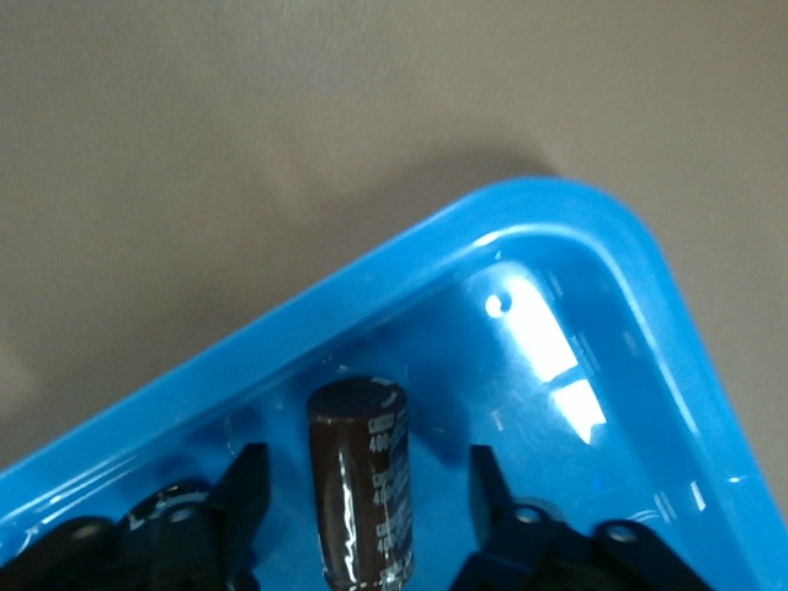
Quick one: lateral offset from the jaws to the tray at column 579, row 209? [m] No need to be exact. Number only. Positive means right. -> 0.05
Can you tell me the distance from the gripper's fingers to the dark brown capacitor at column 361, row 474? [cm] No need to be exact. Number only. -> 3
